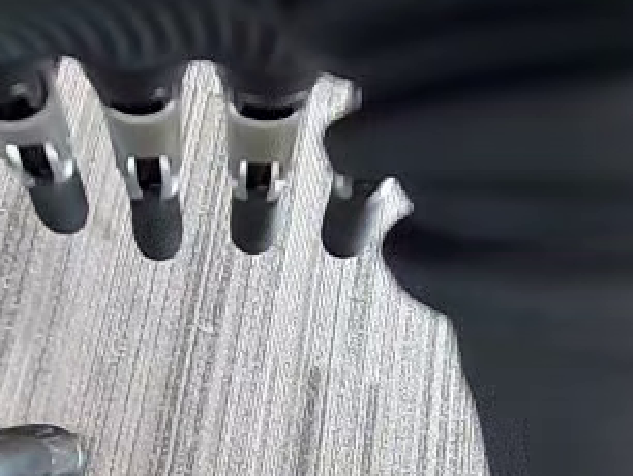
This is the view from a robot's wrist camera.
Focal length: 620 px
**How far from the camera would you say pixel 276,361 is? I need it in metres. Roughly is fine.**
0.58 metres

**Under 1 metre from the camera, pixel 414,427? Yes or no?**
Yes

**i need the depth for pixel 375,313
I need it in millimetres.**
645 millimetres

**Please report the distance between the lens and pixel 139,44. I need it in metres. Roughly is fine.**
0.08 metres

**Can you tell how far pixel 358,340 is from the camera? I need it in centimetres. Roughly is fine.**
63 centimetres

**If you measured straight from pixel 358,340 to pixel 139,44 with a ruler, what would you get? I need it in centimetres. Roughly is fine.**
56 centimetres

